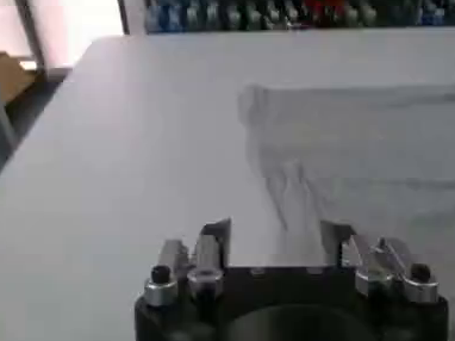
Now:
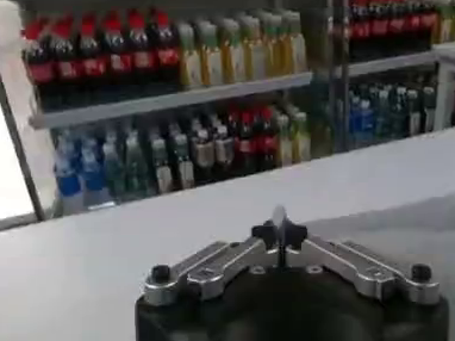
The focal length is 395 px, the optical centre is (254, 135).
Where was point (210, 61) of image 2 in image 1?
out of view
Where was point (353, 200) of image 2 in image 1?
[368, 58]
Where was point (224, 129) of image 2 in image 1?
[295, 13]
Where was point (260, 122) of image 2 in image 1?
[330, 12]
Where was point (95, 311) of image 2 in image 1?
[172, 83]
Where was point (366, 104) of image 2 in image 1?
[440, 13]
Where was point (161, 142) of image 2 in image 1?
[237, 15]
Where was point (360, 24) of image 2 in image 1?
out of view
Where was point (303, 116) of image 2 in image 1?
[373, 13]
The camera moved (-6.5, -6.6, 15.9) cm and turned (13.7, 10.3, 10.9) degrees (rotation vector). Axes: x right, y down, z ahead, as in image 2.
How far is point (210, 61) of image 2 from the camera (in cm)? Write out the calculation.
In image 1: out of view, so can't triangulate
Depth ≈ 122.6 cm
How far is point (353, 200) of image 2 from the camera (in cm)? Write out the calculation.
In image 1: (368, 58)
Lens distortion: small
Corrected for the turn = (368, 58) rotated by (-13.7, -10.3, -10.9) degrees = (286, 142)
Disparity in x = 286 − 353 = -67 px
Pixels from centre = 286 − 254 = 32 px
Depth = (focal length × move right − pixels from centre × move ahead) / disparity = (395 × (-6.5) − 32 × 15.9) / (-67) = (-2567.5 − 508.8) / (-67) = -3076.3 / (-67) = 45.9 cm
